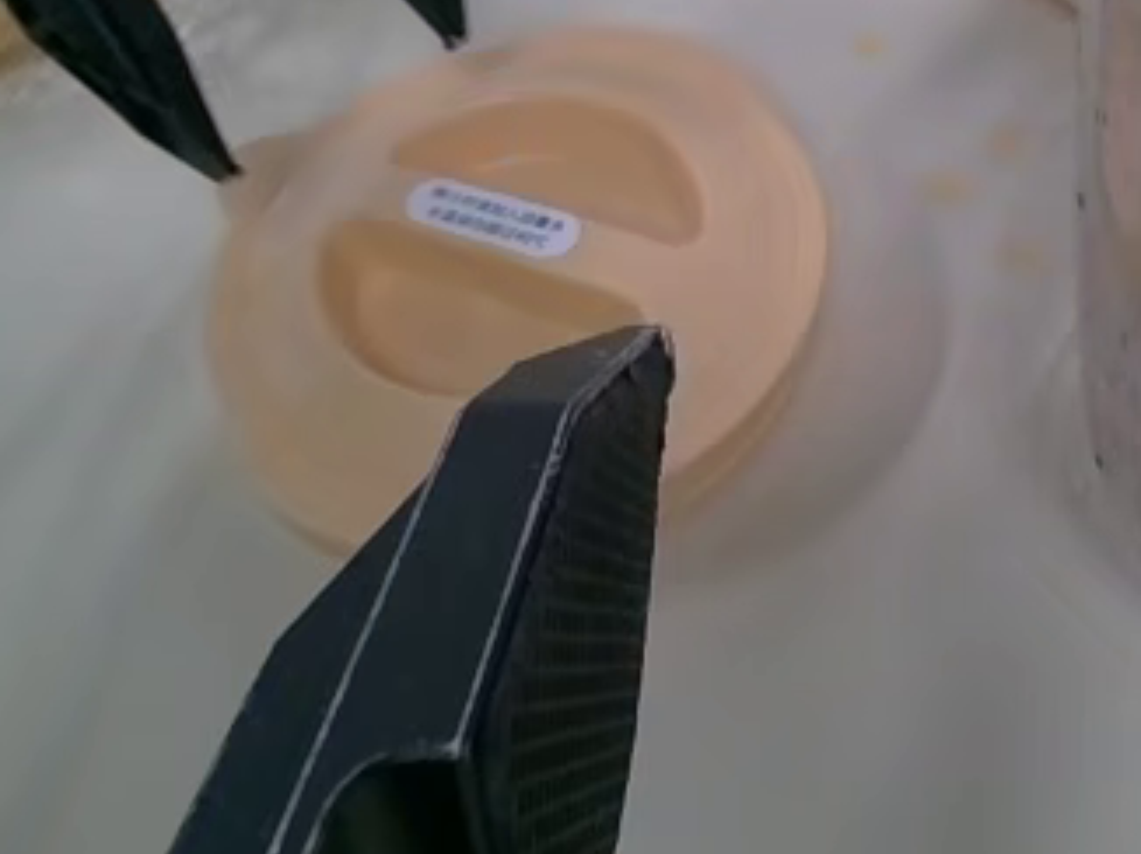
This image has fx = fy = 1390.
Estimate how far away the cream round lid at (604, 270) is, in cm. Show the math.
Actual size ≈ 12.8 cm
Opposite edges: (210, 322), (828, 242)
Size in pixels = √((828 − 210)² + (322 − 242)²) = 623 px
Depth = focal length × actual size / size in pixels = 1390 × 12.8 / 623 = 28.6 cm
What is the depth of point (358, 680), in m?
0.062
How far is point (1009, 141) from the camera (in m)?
0.329
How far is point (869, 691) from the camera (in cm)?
24.6
